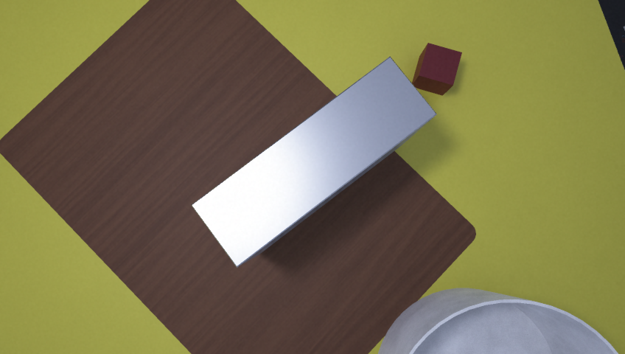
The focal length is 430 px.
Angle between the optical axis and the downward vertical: 6°
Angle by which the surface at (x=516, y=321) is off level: 0°
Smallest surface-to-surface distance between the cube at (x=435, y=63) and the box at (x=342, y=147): 4.6 centimeters
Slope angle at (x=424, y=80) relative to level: 89°
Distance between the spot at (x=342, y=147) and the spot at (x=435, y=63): 16.5 centimeters
